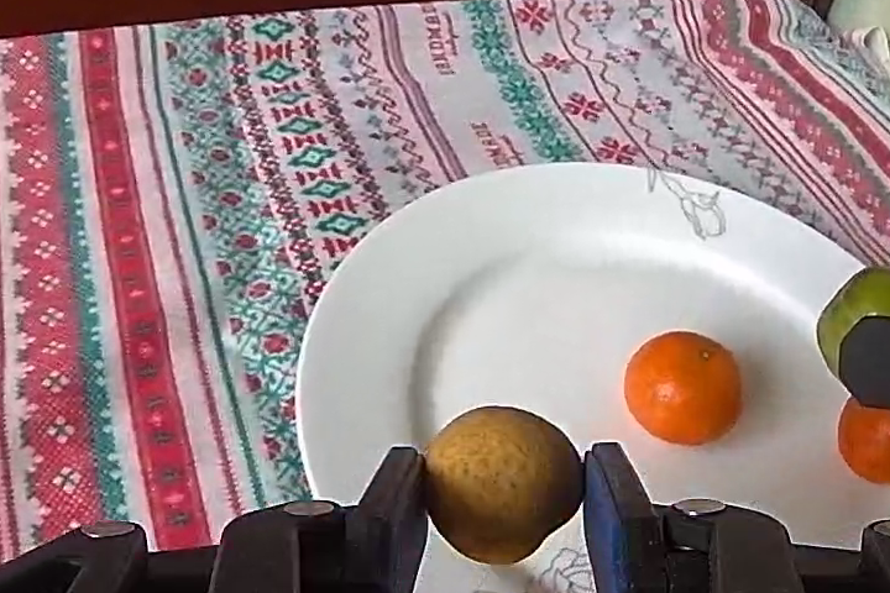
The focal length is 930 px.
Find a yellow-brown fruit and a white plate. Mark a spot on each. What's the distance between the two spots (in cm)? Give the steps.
Yellow-brown fruit: pixel (502, 482), depth ~ 14.6 cm
White plate: pixel (574, 260), depth ~ 29.9 cm
Gap in the image plane ~ 4.0 cm
Depth gap = 29.9 - 14.6 = 15.3 cm
Total distance = sqrt(gap in the image plane**2 + depth gap**2) = sqrt(4.0**2 + 15.3**2) = 15.8 cm
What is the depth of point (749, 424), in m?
0.262
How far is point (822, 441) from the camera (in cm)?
26.0
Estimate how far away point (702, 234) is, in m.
0.313
